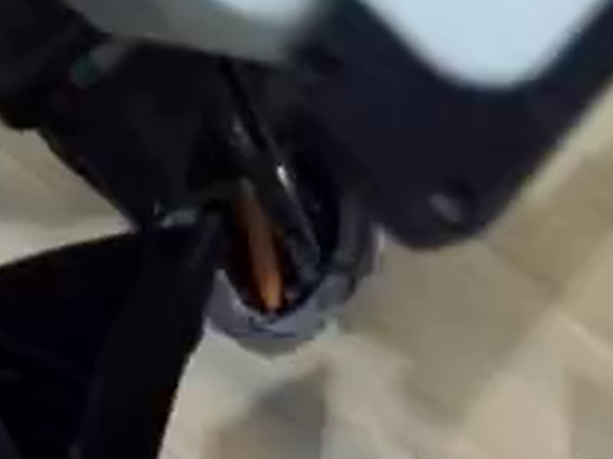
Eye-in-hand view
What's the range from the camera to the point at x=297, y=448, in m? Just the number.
0.464
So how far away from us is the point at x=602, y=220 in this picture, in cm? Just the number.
48.2
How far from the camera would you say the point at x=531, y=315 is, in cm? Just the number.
47.5
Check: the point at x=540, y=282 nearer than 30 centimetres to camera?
No.
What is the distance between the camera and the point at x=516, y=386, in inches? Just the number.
18.5
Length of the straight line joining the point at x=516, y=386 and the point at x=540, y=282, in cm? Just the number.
4.7
